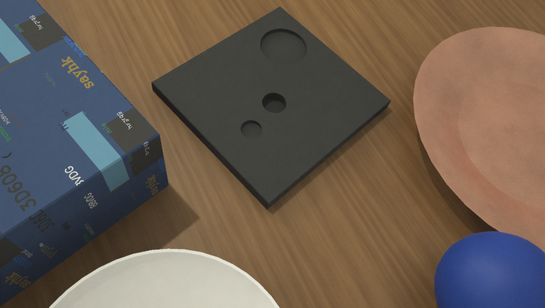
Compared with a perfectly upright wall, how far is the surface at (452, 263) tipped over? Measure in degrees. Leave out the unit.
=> 15
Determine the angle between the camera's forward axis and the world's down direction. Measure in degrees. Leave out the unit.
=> 30
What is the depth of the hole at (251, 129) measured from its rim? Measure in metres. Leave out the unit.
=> 0.003
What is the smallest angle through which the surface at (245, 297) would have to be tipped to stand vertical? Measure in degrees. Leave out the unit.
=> 37
